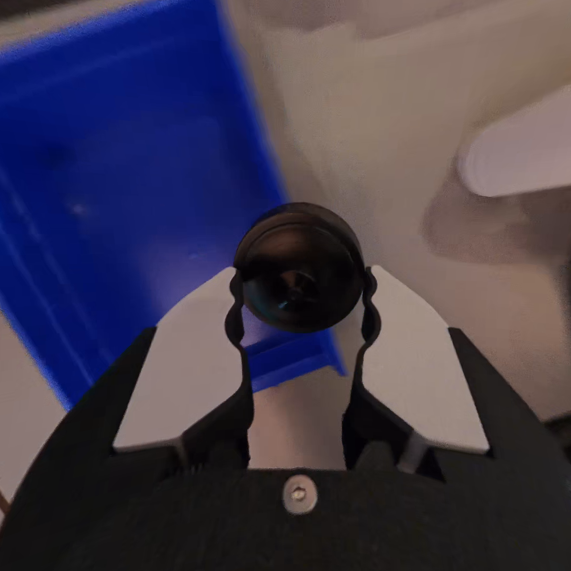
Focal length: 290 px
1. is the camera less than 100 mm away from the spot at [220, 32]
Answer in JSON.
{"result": false}
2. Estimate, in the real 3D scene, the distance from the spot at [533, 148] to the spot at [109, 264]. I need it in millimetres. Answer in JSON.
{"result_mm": 391}
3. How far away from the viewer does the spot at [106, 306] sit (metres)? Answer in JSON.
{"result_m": 0.304}
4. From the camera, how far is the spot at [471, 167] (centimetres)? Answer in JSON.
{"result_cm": 29.0}
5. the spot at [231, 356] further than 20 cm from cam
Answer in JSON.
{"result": false}
